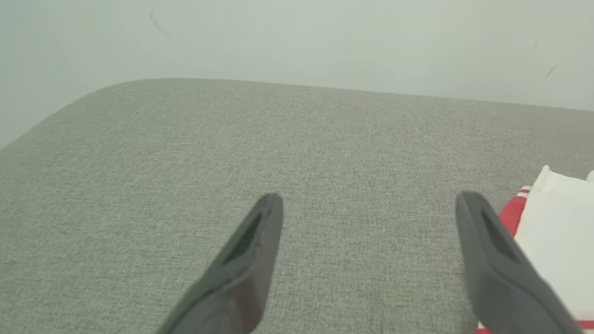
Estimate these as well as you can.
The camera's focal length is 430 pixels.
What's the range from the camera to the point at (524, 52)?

58.4 cm

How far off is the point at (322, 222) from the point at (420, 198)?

7.1 cm

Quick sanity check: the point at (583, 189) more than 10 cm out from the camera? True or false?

True

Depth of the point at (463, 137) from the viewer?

35.5 cm

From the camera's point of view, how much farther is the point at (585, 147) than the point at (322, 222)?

7.7 cm

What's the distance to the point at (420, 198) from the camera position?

27.9 cm

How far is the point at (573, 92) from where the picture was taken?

59.6 cm

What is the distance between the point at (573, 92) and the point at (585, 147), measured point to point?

31.9 cm

